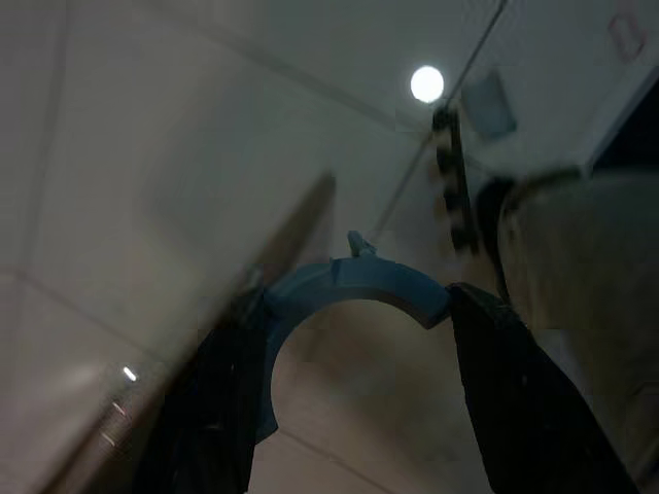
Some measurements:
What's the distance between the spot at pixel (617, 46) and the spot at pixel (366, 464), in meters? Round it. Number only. 0.81
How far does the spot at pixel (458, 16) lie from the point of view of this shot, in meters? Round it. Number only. 0.56
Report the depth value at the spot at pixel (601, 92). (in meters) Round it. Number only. 0.54
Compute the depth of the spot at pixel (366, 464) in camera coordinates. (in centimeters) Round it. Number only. 84
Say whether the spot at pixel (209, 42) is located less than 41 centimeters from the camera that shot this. No
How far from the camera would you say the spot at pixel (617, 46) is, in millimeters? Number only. 532
